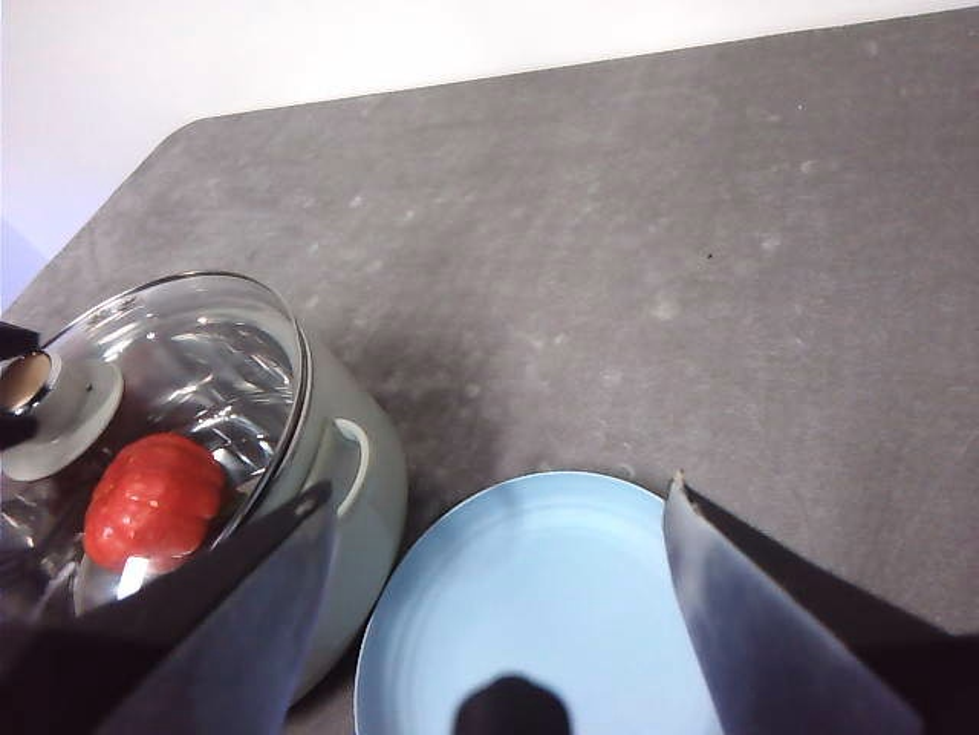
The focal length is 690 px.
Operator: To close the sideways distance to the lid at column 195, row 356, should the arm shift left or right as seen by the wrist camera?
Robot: Left.
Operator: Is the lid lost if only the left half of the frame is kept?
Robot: No.
